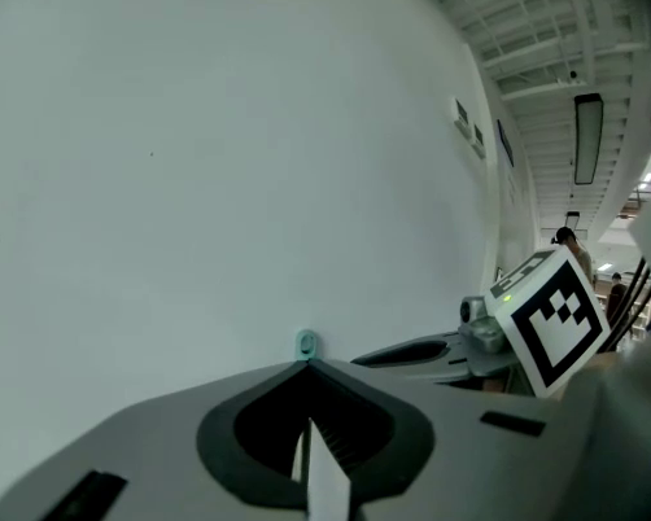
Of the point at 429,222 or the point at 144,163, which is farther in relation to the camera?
the point at 429,222

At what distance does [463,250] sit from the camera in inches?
16.35

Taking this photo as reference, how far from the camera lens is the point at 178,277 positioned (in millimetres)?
139

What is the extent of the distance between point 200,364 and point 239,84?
28.0 centimetres

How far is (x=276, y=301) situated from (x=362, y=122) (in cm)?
24.9

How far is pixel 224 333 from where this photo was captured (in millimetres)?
162

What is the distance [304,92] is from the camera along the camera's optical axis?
0.18 m

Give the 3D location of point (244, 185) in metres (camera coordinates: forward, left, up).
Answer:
(0.162, 0.073, 0.068)

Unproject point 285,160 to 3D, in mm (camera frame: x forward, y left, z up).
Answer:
(181, 38, 101)

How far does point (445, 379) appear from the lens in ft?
0.36

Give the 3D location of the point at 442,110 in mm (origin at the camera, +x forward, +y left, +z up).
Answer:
(351, -273, 340)

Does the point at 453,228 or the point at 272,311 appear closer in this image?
the point at 272,311

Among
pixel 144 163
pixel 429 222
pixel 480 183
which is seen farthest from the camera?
pixel 480 183

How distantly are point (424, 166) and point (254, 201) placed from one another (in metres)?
0.30

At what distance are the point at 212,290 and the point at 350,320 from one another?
16.6cm

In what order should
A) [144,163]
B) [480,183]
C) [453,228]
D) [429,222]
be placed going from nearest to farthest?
[144,163] < [429,222] < [453,228] < [480,183]

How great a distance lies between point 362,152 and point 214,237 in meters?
0.20

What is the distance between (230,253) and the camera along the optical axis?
16.1 centimetres

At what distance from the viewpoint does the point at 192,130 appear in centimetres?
13.2

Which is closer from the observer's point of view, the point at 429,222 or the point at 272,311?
the point at 272,311

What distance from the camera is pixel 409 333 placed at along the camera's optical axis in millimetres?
317

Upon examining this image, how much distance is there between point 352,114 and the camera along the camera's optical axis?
0.718 feet

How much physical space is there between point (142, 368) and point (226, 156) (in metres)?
0.21
